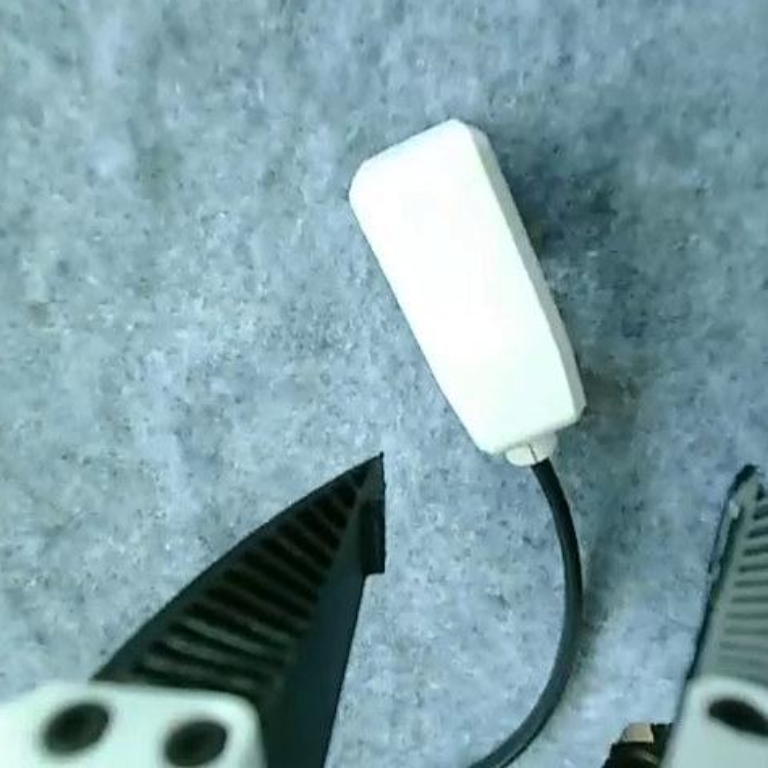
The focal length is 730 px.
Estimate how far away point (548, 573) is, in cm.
15.6
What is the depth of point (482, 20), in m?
0.119
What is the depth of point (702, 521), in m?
0.148
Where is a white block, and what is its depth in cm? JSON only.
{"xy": [466, 283], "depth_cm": 10.7}
